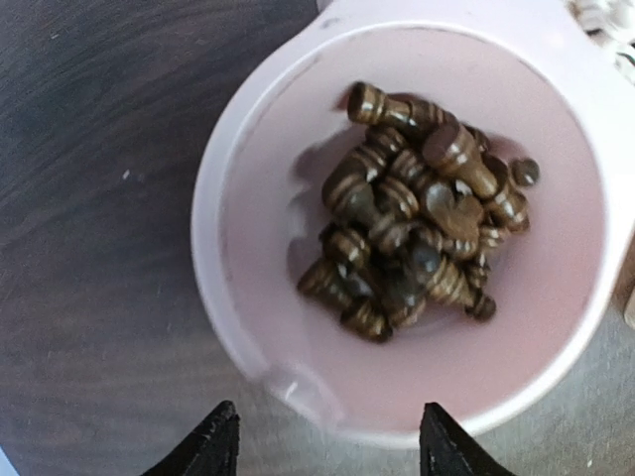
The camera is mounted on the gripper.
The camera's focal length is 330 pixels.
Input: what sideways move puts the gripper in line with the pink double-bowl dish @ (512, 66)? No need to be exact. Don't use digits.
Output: Right: five centimetres.
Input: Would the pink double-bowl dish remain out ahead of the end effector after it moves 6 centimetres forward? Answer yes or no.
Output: No.
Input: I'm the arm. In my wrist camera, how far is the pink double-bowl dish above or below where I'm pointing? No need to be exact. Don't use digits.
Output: Up: ten centimetres.
